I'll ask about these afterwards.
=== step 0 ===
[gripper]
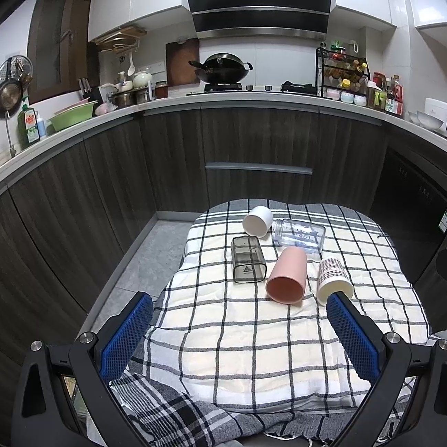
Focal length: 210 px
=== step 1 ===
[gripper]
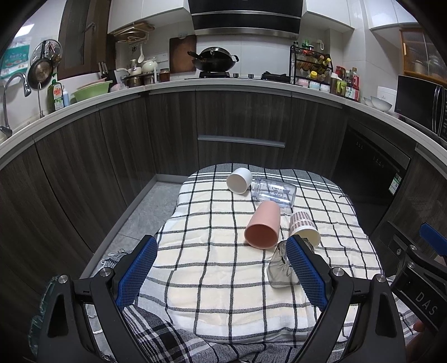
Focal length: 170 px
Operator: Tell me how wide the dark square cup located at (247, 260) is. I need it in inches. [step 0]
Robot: 2.9 inches
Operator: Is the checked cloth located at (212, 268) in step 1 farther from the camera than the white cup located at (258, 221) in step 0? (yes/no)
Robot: no
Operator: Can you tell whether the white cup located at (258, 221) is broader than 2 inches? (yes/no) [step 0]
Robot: yes
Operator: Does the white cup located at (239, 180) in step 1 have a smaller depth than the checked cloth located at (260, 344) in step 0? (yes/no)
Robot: no
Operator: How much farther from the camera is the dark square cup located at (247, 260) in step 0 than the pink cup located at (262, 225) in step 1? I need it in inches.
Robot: 5.0 inches
